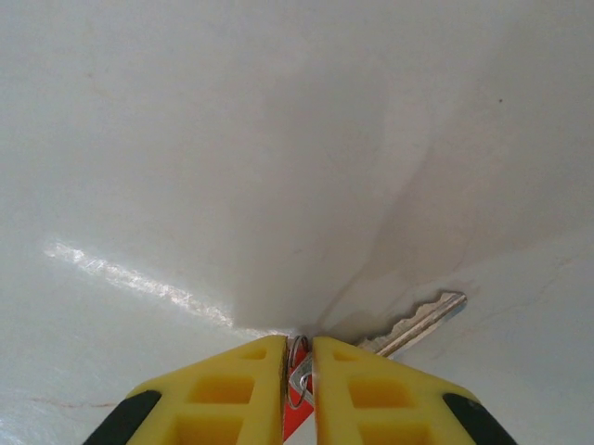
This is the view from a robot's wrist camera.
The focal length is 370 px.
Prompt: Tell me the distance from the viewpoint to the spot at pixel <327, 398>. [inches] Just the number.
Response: 2.6

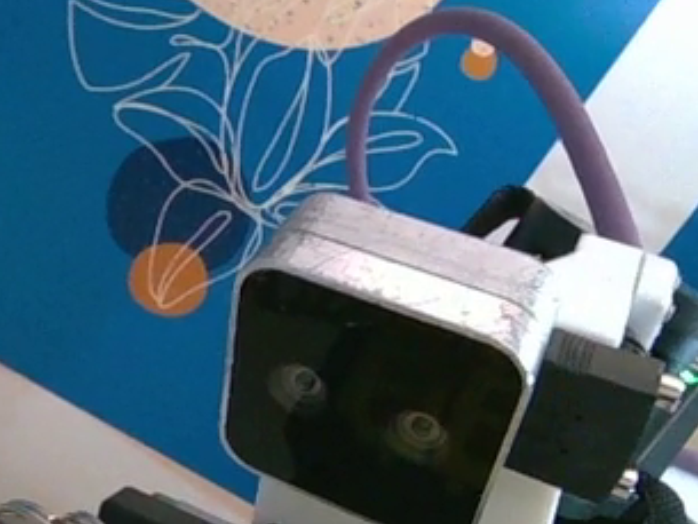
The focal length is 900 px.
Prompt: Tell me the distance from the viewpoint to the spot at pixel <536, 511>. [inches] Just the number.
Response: 5.8

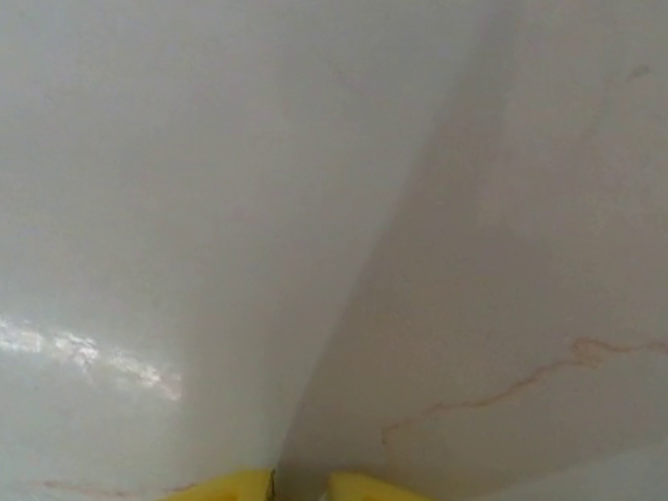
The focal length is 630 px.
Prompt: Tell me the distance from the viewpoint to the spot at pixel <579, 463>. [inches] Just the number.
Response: 3.5

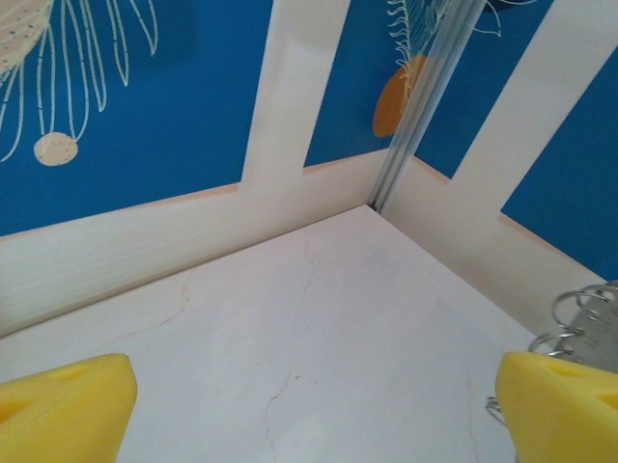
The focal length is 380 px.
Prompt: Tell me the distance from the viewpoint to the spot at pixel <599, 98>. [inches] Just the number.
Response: 22.2

